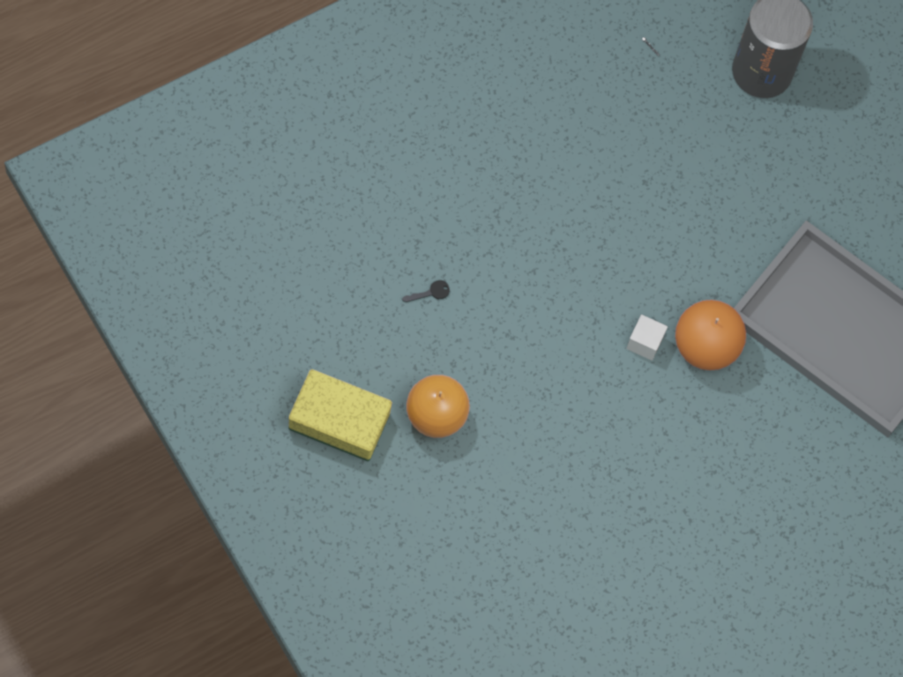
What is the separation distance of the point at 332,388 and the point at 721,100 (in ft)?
1.78

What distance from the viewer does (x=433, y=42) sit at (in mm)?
3049

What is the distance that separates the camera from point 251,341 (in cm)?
290.9

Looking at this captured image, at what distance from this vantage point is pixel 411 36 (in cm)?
305.0

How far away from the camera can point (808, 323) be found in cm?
295.7

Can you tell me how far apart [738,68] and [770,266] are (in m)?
0.22

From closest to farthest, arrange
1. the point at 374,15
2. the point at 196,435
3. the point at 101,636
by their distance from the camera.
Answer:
the point at 196,435
the point at 374,15
the point at 101,636

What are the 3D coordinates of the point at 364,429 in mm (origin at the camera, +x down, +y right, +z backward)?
(91, -86, -2845)

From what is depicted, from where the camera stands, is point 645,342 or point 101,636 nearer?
point 645,342

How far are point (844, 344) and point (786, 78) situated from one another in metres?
0.29

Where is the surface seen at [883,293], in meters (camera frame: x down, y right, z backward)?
(-0.046, 0.448, -2.976)

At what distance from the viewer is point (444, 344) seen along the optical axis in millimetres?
2923

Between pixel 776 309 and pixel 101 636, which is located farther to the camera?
pixel 101 636

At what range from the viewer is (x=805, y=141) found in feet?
9.97

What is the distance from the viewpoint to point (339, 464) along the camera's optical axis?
2867 mm

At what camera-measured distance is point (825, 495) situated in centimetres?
289.2

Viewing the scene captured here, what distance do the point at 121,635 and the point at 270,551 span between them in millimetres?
869
